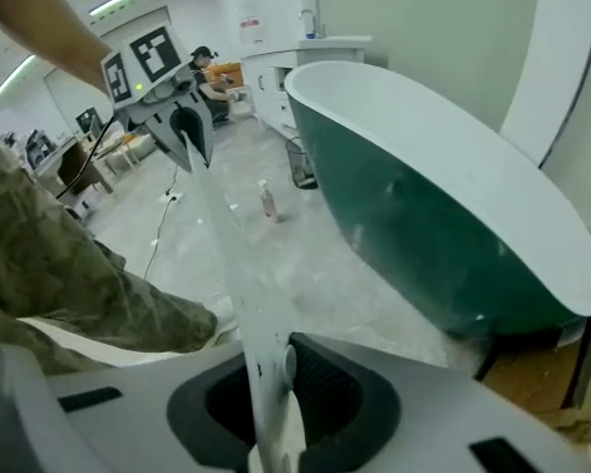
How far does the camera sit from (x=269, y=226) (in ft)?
3.529

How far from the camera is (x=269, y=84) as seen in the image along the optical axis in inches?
47.46

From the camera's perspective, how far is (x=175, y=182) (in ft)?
4.913

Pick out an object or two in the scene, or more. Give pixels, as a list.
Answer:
- seated person (203,63)

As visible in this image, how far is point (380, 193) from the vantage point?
504 millimetres

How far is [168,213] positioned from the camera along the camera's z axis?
1.252 m

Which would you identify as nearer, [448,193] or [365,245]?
[448,193]

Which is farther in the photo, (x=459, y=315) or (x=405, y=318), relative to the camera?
(x=405, y=318)

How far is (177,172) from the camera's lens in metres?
1.596

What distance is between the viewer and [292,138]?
4.226ft

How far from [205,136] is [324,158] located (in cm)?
44.9

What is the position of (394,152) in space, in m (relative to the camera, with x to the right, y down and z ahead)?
(0.221, -0.188, 0.382)

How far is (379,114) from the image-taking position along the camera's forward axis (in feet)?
2.772

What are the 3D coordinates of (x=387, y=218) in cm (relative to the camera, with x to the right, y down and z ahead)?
(27.9, -5.4, 55.0)

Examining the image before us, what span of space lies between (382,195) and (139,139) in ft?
9.548

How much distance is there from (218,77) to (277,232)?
290.2cm

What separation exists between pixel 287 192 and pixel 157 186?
4.186 ft

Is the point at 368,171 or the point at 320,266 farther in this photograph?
the point at 320,266
